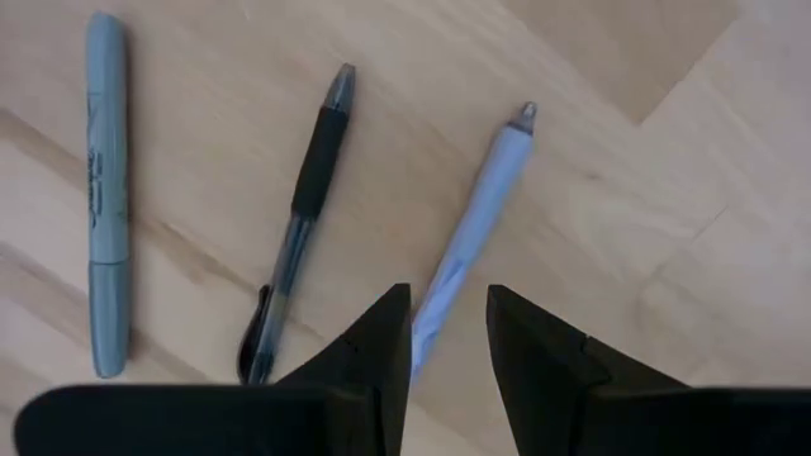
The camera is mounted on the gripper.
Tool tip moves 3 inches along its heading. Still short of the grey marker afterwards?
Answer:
nope
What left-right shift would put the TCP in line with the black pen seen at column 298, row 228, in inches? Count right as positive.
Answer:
-2.0
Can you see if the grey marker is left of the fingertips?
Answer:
yep
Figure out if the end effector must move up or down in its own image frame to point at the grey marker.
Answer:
up
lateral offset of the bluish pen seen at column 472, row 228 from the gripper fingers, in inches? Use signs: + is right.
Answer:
0.5
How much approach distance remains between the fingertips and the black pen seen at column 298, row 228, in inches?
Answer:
1.9
